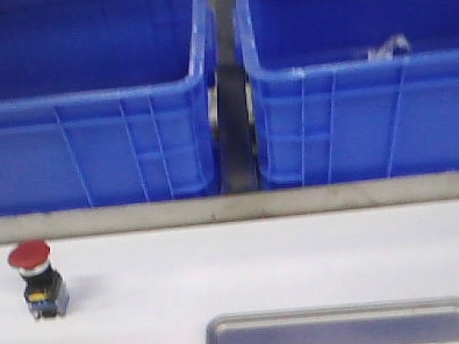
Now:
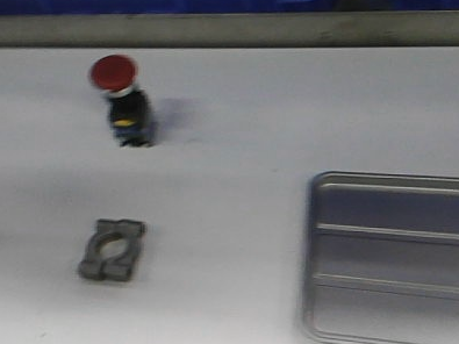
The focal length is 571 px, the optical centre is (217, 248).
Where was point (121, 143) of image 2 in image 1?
[36, 317]
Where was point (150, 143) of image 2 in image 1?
[63, 314]
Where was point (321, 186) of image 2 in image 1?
[216, 329]
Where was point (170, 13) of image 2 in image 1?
[78, 209]
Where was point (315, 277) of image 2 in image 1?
out of view
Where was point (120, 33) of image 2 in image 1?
[36, 229]
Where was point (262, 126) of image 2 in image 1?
[162, 288]
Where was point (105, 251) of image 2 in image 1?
out of view
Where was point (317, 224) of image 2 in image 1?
out of view
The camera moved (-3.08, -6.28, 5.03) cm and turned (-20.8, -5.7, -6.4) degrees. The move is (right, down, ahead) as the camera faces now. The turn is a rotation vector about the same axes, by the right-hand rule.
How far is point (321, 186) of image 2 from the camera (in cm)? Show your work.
In image 1: (216, 329)
Lens distortion: small
Corrected for the turn = (216, 329) rotated by (20.8, 5.7, 6.4) degrees = (277, 122)
Parallax in y = 122 - 186 = -64 px
Pixels from centre = 122 - 248 = -126 px
Depth = (focal length · move down - pixels from centre · move ahead) / parallax = (571 · (-6.28) - (-126) · 5.03) / (-64) = (-3585.88 - (-633.78)) / (-64) = -2952.1 / (-64) = 46.1 cm
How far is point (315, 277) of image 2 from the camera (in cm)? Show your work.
In image 1: out of view, so can't triangulate
Depth by eye ≈ 41.7 cm
